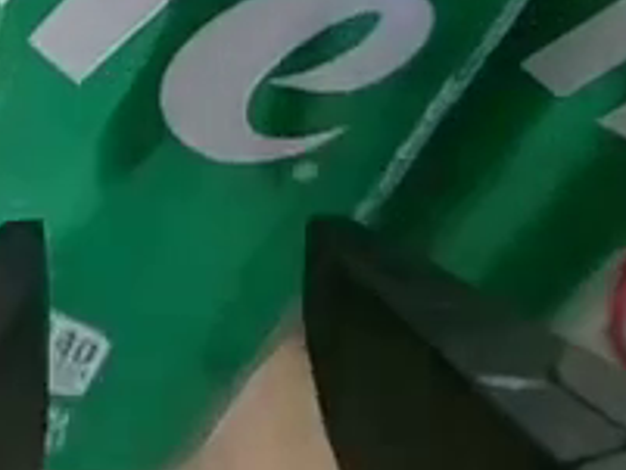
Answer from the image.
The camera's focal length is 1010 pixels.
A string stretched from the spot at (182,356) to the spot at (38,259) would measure 4.8 centimeters.
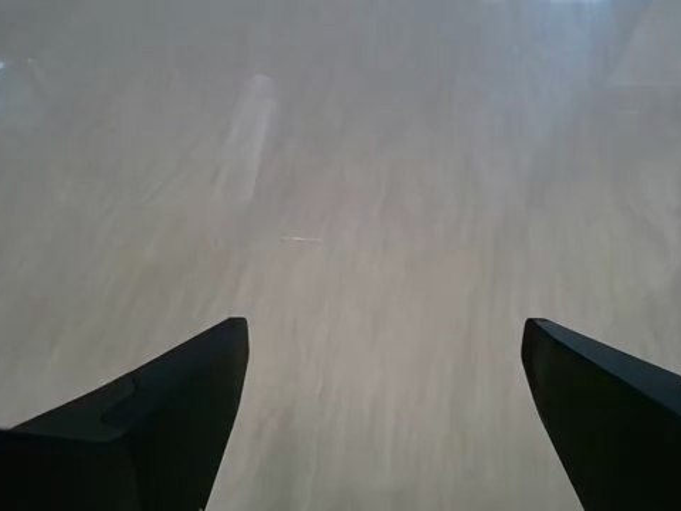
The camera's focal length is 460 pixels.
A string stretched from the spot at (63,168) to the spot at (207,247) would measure 8.2 centimeters.
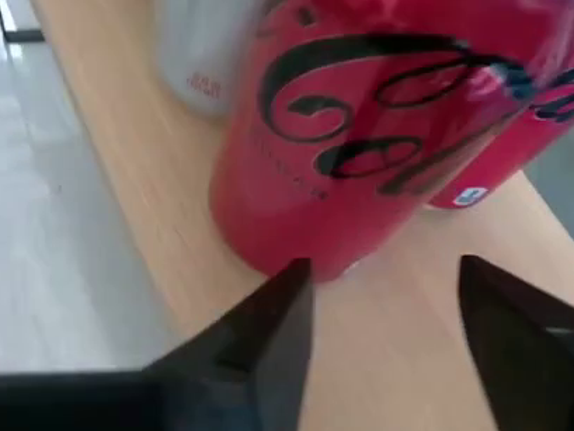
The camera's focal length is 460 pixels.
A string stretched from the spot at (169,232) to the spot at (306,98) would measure 8.1 centimeters.
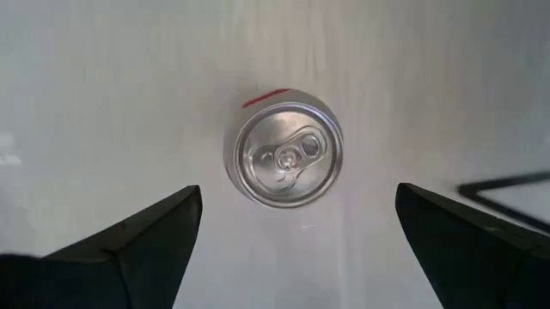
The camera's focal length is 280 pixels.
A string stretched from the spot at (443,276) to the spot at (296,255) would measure 21.8 centimeters.
